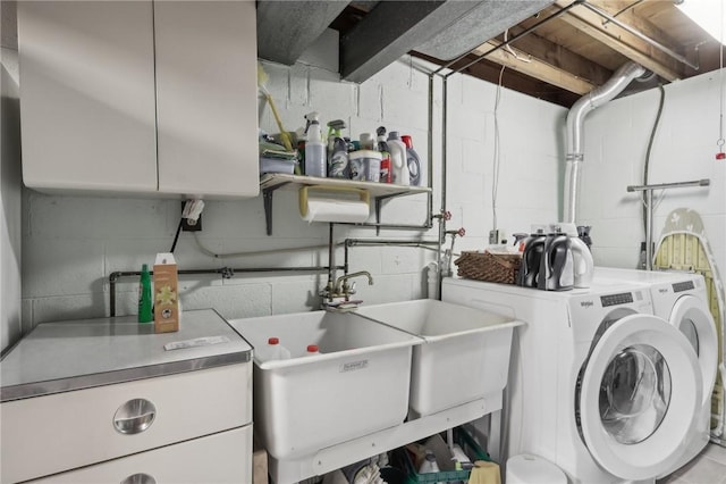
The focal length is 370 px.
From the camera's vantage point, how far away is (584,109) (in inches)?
107

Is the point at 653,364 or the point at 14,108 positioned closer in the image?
the point at 14,108

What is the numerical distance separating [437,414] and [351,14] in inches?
76.5

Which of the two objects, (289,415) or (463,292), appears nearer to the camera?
(289,415)

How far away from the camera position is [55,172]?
1021 mm

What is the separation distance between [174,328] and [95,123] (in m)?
0.66

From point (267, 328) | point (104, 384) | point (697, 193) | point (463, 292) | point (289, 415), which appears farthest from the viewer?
point (697, 193)

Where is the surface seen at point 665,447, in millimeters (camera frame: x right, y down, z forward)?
(1401, 949, 1697)

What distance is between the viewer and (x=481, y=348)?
1.51 metres

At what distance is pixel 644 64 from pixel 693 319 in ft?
5.30

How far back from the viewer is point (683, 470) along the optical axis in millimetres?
1989

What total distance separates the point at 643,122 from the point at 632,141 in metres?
0.14

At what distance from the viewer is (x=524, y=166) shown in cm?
270

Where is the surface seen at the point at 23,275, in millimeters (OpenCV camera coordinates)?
(-1174, 116, 1266)

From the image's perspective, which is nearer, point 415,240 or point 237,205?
point 237,205

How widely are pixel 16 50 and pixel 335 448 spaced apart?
1750 millimetres

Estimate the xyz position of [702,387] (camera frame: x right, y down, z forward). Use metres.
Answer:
(1.63, 0.70, 1.76)

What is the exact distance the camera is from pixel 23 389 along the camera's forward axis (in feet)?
2.58

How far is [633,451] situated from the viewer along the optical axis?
5.36 feet

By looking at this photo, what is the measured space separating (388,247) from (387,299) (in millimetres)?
294

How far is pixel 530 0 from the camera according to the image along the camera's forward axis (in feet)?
4.81

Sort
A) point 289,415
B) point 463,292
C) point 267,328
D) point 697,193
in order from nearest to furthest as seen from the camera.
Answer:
point 289,415 → point 267,328 → point 463,292 → point 697,193

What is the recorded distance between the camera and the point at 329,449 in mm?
1241
